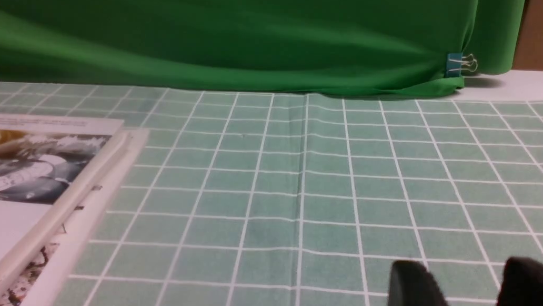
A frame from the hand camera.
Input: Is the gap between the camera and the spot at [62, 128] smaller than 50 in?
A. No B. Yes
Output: B
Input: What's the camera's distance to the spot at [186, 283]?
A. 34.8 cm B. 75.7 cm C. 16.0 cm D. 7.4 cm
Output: A
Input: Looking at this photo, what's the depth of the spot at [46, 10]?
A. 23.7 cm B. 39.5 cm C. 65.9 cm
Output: C
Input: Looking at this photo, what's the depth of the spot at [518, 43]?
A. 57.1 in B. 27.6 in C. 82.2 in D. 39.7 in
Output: B
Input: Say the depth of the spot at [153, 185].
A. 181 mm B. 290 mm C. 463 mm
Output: C
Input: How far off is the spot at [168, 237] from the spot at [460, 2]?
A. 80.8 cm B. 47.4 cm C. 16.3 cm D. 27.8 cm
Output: B
